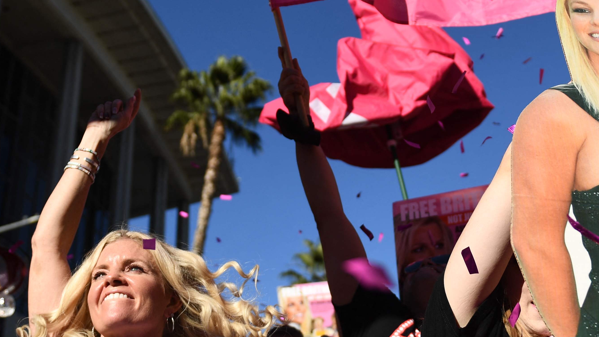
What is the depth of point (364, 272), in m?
2.56
